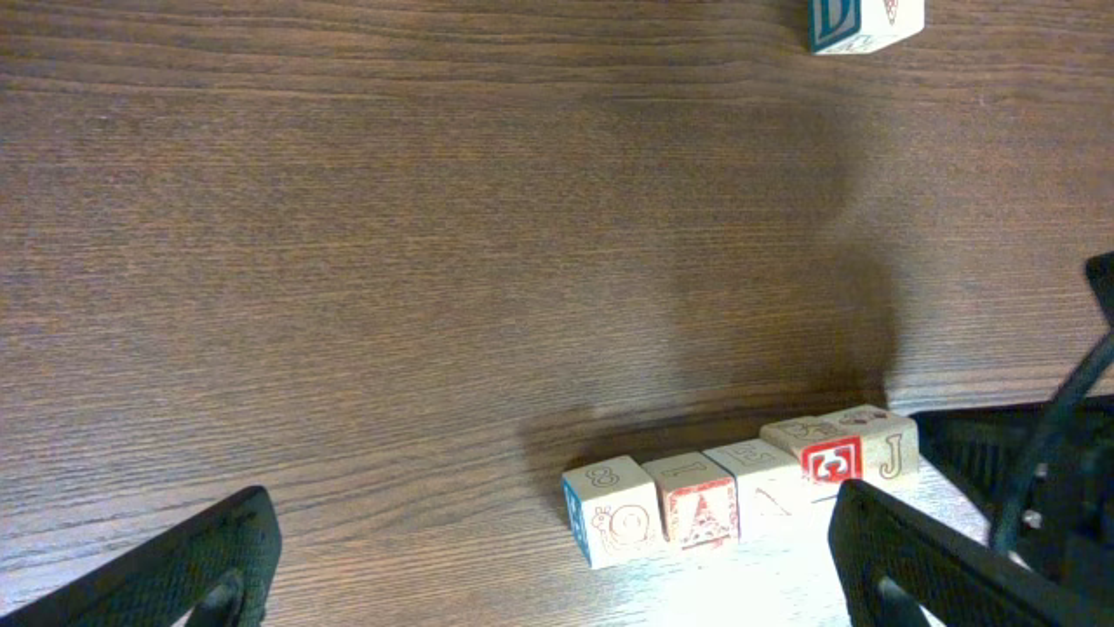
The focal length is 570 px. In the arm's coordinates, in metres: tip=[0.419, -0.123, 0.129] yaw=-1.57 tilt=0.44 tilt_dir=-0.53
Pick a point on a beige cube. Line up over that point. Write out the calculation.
Beige cube: pixel (693, 481)
Spot straight below the gripper: (476, 370)
Gap right in the picture ≈ 0.086 m
Gap up in the picture ≈ -0.044 m
Picture right, in the arm's axes = (cos(yaw), sin(yaw)) = (cos(-1.57), sin(-1.57)) = (0.001, -1.000)
Picture up, in the arm's axes = (-sin(yaw), cos(yaw)) = (1.000, 0.001)
Move = gap right · picture right + gap up · picture up = 0.086 · (0.001, -1.000) + (-0.044) · (1.000, 0.001) = (-0.044, -0.086) m
Target = tip + move = (0.419, -0.123) + (-0.044, -0.086) = (0.375, -0.209) m
Length of the move = √((-0.044)² + (-0.086)²) = 0.097 m
Already lined up (within 0.02 m)? 0.097 ≥ 0.02, so no
